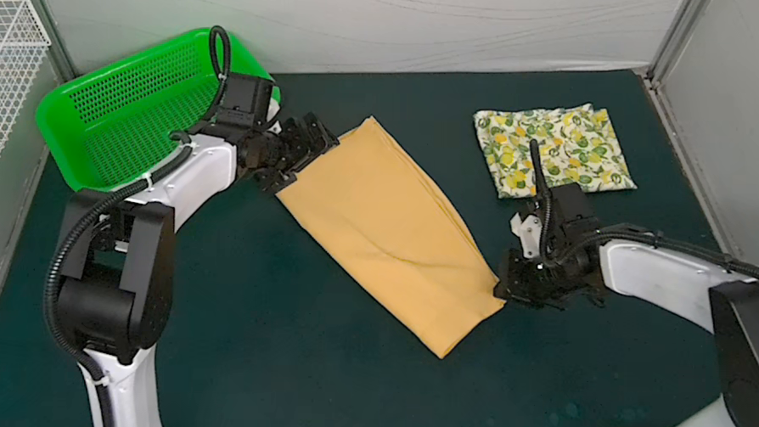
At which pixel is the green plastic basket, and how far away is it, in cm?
(111, 127), 114.3 cm
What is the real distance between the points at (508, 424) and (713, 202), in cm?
59.4
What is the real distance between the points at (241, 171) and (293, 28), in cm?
50.3
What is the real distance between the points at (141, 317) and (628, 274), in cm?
48.3
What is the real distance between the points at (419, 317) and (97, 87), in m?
0.690
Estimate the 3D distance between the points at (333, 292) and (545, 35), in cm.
66.5
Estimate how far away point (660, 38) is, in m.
1.223
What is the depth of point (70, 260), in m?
0.501
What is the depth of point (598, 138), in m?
1.119
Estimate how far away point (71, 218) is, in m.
0.537
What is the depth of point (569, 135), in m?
1.123
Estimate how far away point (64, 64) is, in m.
1.217
